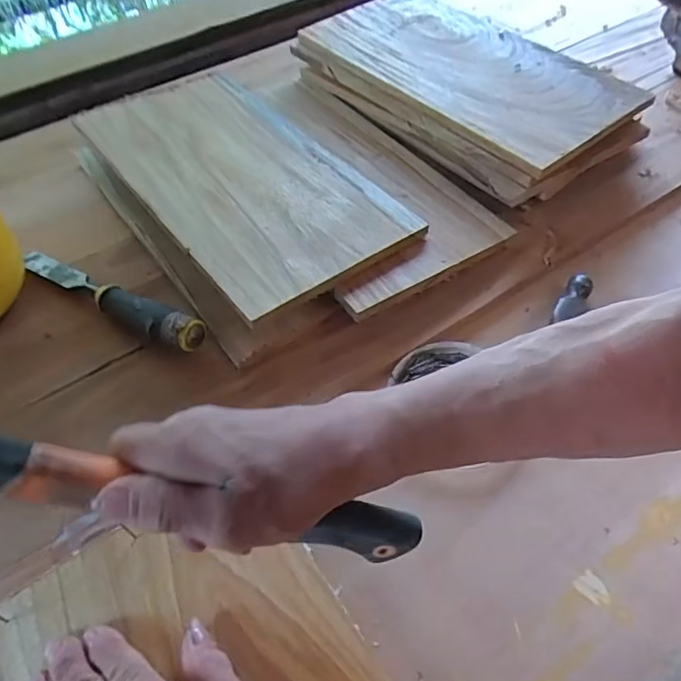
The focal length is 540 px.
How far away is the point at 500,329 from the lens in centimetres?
53.1

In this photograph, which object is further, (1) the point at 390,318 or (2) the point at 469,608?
(1) the point at 390,318

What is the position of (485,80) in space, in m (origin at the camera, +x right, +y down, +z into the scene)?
(0.176, -0.316, 0.655)

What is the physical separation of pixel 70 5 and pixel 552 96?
88.8 centimetres

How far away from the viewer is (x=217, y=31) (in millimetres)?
851

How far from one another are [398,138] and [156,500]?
567mm

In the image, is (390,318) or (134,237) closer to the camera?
(390,318)

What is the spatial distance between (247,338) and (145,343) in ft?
0.341

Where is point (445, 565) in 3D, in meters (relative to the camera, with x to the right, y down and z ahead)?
(0.080, 0.171, 0.411)

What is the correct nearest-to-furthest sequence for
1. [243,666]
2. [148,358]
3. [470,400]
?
[470,400] → [243,666] → [148,358]

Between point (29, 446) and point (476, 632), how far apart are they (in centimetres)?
31.6

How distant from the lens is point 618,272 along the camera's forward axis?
56.6 cm

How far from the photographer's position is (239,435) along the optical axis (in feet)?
0.884

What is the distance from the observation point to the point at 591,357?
0.294m

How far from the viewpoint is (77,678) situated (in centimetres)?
34.0

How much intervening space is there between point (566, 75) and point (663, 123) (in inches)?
6.29

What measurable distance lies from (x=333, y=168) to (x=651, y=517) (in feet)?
1.485

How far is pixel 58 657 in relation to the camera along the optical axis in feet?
1.148

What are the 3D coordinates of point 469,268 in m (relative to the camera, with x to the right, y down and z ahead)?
(0.131, -0.073, 0.548)

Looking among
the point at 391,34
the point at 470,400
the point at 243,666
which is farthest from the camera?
the point at 391,34

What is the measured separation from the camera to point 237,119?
0.671 metres

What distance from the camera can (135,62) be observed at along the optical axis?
0.826m

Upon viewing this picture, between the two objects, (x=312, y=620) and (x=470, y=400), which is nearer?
(x=470, y=400)
